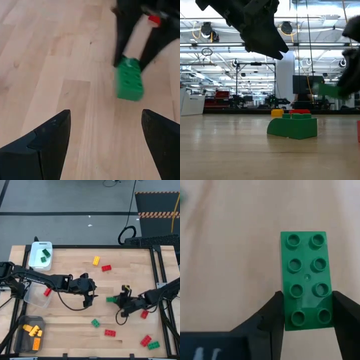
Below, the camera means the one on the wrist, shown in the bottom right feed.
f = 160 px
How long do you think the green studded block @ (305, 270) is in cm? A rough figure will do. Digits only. 6
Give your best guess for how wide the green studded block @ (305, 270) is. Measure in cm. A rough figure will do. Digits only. 3
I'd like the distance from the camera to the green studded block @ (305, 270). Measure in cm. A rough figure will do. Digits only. 10
